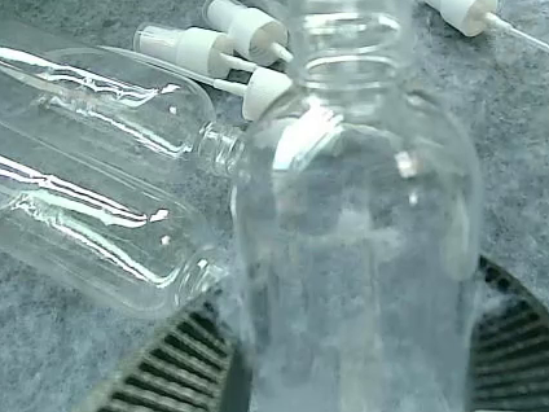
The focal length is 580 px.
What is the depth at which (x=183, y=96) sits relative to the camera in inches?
9.19

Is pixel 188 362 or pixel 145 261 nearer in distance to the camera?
pixel 188 362

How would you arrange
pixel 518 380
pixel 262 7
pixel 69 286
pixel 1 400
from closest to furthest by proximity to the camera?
1. pixel 518 380
2. pixel 1 400
3. pixel 69 286
4. pixel 262 7

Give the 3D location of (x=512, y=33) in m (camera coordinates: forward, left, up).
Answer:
(0.272, -0.115, 0.083)

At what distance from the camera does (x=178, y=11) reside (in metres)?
0.30

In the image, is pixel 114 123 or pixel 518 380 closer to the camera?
pixel 518 380

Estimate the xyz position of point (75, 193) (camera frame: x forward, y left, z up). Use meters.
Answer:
(0.221, 0.073, 0.005)

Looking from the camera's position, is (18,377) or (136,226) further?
(136,226)

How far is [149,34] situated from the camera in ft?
0.88

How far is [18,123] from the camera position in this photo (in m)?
0.26

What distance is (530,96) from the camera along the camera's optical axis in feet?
0.82

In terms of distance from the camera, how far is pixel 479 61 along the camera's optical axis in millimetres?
264

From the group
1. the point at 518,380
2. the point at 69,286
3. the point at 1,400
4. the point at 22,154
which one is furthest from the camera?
the point at 22,154

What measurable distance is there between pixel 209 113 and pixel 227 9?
0.07 meters

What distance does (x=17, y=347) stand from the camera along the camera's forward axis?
20.3 cm

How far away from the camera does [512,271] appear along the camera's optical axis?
0.20 m

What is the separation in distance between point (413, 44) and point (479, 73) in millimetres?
34

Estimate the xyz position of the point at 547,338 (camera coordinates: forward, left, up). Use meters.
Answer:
(0.098, -0.046, -0.023)

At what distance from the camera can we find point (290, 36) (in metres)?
0.28

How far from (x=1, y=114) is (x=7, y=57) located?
0.04 m

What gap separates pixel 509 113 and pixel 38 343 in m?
0.20

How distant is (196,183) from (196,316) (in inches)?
4.90
